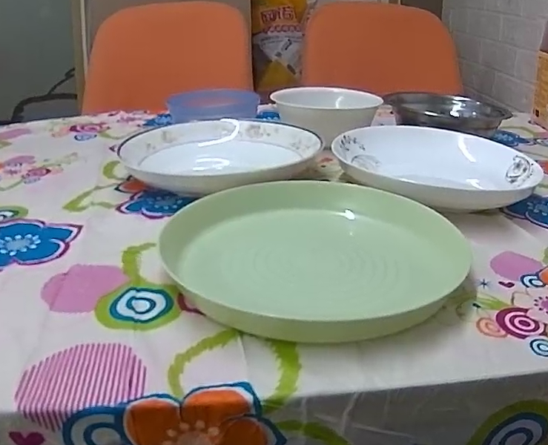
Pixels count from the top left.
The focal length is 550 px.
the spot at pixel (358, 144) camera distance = 19.9 inches
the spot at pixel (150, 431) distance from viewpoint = 8.8 inches
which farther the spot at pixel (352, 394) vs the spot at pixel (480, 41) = the spot at pixel (480, 41)
